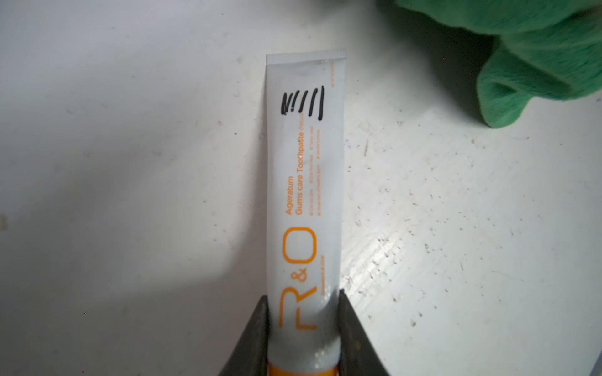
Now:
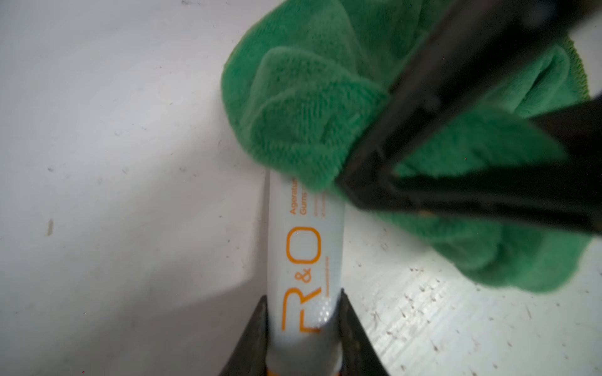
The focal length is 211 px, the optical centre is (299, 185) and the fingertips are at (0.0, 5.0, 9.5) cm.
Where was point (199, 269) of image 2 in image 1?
[187, 253]
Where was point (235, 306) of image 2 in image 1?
[227, 292]
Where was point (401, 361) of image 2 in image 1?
[368, 312]
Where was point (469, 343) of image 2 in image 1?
[419, 293]
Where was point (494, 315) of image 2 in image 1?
[437, 271]
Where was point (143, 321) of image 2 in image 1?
[134, 307]
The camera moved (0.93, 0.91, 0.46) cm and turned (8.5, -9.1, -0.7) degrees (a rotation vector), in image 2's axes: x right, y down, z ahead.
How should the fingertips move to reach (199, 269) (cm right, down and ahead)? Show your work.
In image 1: (187, 253)
Lens distortion: small
With the camera's turn undone = (187, 253) rotated by (-8.5, 9.1, 0.7) degrees = (221, 282)
Disparity in x = 221 − 199 = 22 px
Pixels from centre = 221 − 299 = -78 px
Depth = (focal length × move right − pixels from centre × move ahead) ÷ disparity = (211 × 0.93 − (-78) × 0.46) ÷ 22 = (196.23 − (-35.88)) ÷ 22 = 232.11 ÷ 22 = 10.6 cm
Right of the camera ≈ -5.0 cm
Down from the camera ≈ 3.9 cm
From the fingertips = (right, down, depth) − fingertips = (-5.0, 3.9, 10.6) − (0.0, 5.0, 9.5) = (-5.0, -1.1, 1.1) cm
Between the fingers? maybe
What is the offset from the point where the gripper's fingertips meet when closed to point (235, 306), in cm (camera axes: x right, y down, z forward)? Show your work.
In image 1: (227, 292)
Lens distortion: small
With the camera's turn undone = (227, 292) rotated by (-8.5, 9.1, 0.7) degrees = (257, 328)
Disparity in x = 257 − 235 = 22 px
Pixels from centre = 257 − 299 = -42 px
Depth = (focal length × move right − pixels from centre × move ahead) ÷ disparity = (211 × 0.93 − (-42) × 0.46) ÷ 22 = (196.23 − (-19.32)) ÷ 22 = 215.55 ÷ 22 = 9.8 cm
Right of the camera ≈ -3.0 cm
Down from the camera ≈ 5.3 cm
From the fingertips = (right, down, depth) − fingertips = (-3.0, 5.3, 9.8) − (0.0, 5.0, 9.5) = (-3.0, 0.3, 0.3) cm
Between the fingers? maybe
